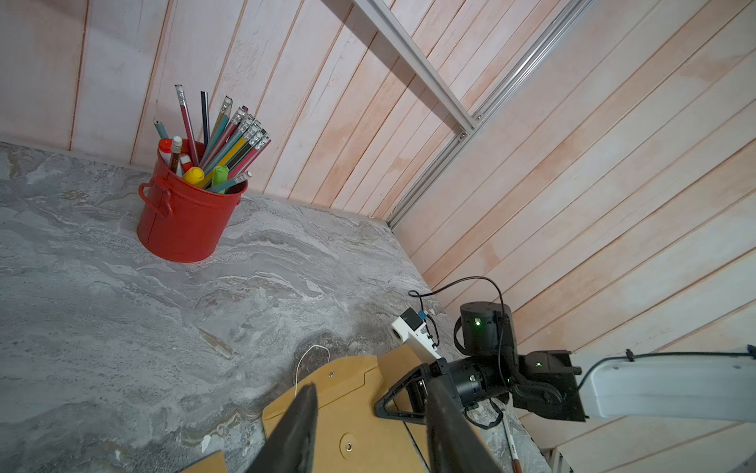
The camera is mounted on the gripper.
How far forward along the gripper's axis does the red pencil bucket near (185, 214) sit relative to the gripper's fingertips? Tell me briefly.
22.0cm.
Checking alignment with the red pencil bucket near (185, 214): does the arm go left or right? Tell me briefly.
Pretty sure it's left.
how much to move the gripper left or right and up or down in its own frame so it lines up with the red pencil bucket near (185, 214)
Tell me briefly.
It's 21.1cm left and 2.1cm down in the gripper's frame.
